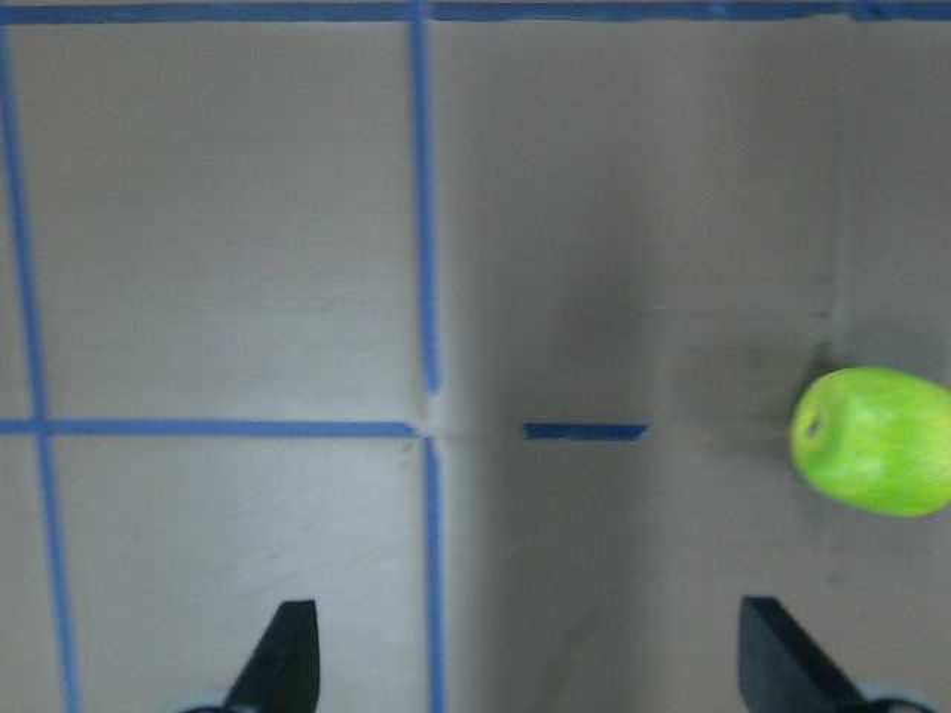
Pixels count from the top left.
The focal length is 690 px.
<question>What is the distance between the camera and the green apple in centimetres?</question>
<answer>Its depth is about 33.8 cm.</answer>
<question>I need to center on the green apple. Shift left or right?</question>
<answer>From what I can see, right.</answer>
